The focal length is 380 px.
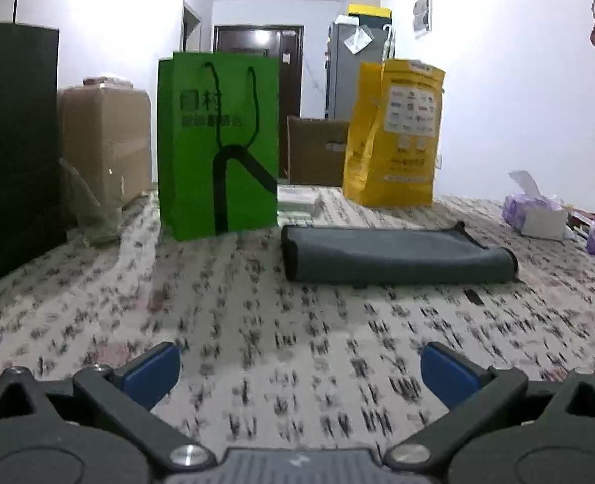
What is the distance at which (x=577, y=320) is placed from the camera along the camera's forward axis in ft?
1.09

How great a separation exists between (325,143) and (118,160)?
3.247 ft

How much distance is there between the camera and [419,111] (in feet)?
2.28

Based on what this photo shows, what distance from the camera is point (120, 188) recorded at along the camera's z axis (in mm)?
513

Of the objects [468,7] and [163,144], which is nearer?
[163,144]

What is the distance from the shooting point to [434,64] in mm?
2114

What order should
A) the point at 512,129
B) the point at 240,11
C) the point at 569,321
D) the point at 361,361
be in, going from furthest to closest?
the point at 240,11, the point at 512,129, the point at 569,321, the point at 361,361

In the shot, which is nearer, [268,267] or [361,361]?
[361,361]

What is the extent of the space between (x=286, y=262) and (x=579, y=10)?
1245mm

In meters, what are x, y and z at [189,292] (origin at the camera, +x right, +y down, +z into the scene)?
(-0.112, 0.052, 0.379)

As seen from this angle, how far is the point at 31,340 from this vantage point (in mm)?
269

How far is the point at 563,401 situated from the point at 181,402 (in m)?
0.23

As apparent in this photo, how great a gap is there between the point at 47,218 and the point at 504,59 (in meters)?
1.69

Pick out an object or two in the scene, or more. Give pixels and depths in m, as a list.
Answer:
- yellow printed paper bag (397, 138): 0.711 m
- white tissue box (539, 216): 0.613 m

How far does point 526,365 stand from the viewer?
270 mm

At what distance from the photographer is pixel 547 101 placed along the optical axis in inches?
41.71

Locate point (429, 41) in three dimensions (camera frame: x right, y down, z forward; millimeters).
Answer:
(878, -1347, 2174)

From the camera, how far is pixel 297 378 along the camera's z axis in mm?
262
